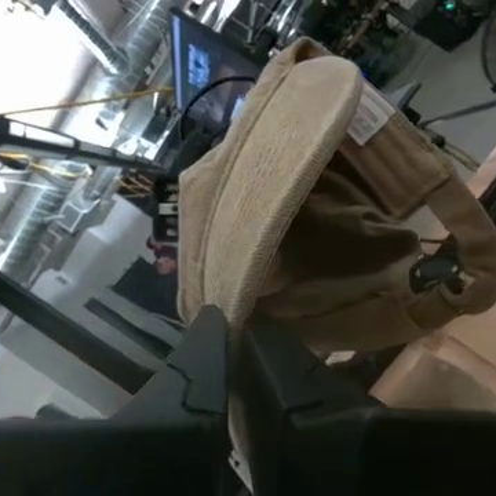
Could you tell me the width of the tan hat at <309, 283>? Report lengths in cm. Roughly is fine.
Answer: 8 centimetres.
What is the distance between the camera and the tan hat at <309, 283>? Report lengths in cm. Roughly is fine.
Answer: 14 centimetres.
